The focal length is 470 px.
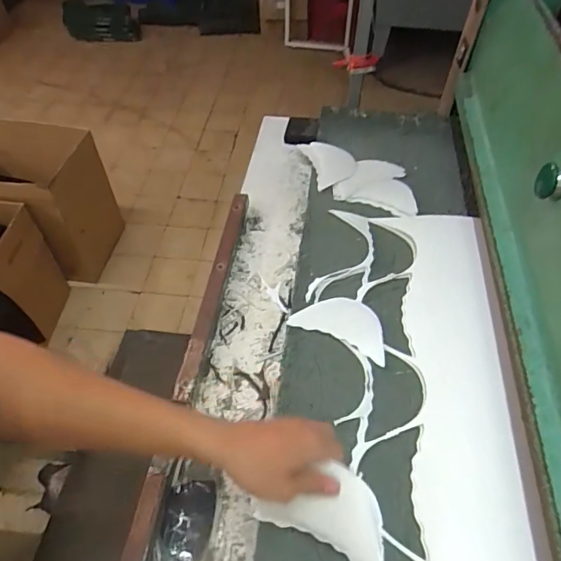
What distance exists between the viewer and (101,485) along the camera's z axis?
4.903 ft

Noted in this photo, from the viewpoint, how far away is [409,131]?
0.910 metres

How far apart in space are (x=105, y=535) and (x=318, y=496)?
1.247 m

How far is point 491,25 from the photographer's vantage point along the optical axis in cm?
78.6

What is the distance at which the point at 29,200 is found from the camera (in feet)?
5.821

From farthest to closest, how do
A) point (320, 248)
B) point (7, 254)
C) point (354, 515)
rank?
point (7, 254) → point (320, 248) → point (354, 515)

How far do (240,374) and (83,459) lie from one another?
1192 millimetres

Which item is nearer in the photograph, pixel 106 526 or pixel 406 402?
pixel 406 402

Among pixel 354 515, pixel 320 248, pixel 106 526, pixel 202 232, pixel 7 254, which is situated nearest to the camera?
pixel 354 515

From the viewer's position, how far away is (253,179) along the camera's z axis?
0.875 meters

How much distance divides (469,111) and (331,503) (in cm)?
66.4

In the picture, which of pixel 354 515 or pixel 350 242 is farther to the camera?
pixel 350 242

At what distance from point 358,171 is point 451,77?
1.102ft

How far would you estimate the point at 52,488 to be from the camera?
151.6 cm

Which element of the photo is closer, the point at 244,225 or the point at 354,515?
the point at 354,515

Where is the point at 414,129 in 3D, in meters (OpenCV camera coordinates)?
(0.262, -0.296, 0.917)

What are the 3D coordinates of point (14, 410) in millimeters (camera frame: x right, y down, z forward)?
(-219, 107, 385)

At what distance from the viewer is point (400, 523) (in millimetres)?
488

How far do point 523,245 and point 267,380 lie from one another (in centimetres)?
36.2

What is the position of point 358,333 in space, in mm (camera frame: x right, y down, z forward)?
(105, 72, 627)

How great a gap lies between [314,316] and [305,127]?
1.505ft

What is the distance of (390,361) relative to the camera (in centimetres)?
60.7

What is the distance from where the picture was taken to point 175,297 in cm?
200.4
